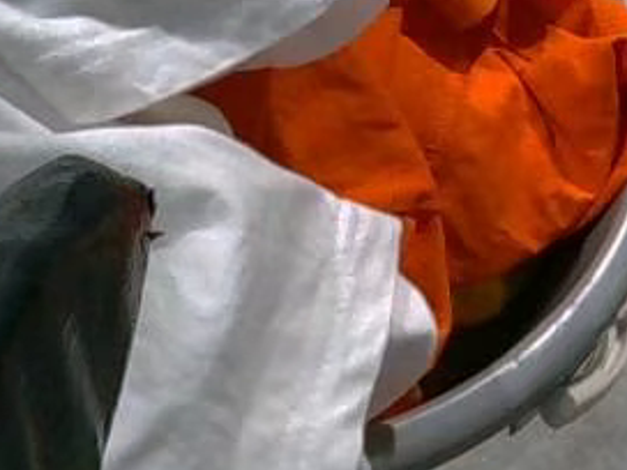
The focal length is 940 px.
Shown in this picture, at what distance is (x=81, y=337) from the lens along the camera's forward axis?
0.282 ft

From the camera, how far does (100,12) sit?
0.697 ft

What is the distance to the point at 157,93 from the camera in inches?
8.46

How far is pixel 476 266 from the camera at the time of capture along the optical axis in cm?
30.9

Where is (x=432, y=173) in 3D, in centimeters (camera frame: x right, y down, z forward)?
(3.9, -2.0, 30.2)

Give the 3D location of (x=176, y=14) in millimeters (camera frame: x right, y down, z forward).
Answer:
(-32, -51, 217)

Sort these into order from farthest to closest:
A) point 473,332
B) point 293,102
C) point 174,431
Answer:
1. point 473,332
2. point 293,102
3. point 174,431

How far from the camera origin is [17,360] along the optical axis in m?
0.07

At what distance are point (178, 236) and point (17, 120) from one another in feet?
0.14

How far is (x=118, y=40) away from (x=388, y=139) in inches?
4.08

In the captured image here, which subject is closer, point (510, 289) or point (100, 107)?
point (100, 107)

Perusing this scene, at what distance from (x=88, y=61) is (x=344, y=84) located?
9.5 cm

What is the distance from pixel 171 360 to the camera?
19.7 centimetres

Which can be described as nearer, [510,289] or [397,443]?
[397,443]

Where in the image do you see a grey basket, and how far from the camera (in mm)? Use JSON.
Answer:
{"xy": [572, 330], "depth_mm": 274}

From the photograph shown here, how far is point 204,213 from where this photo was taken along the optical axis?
207mm

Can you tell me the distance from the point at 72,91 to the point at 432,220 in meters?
0.13

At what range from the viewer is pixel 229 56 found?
223mm
